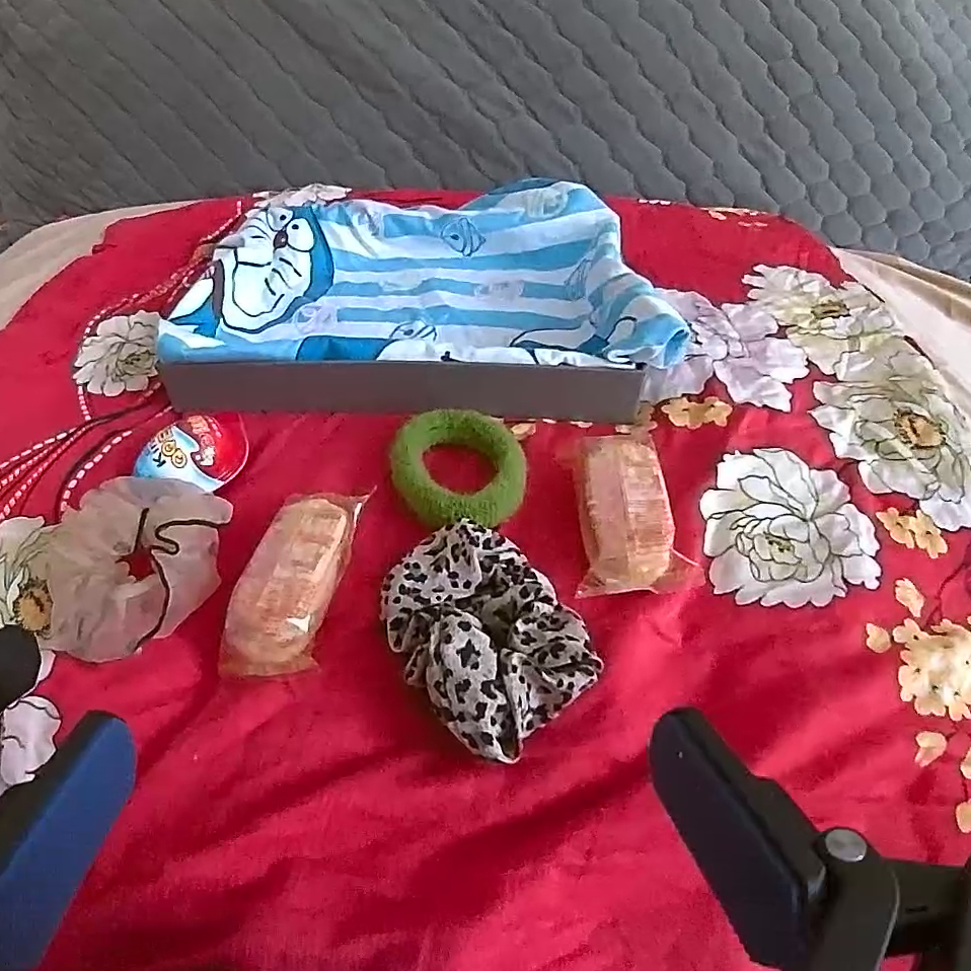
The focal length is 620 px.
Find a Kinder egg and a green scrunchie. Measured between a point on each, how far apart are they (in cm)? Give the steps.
Kinder egg: at (202, 450), depth ~ 32.2 cm
Green scrunchie: at (472, 432), depth ~ 32.8 cm
Offset in the image plane ~ 14.5 cm
Depth offset = 32.8 - 32.2 = 0.6 cm
Distance = sqrt(offset in the image plane**2 + depth offset**2) = sqrt(14.5**2 + 0.6**2) = 14.5 cm
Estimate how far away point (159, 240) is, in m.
0.56
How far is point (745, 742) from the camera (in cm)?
20.4
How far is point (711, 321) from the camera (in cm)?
40.0
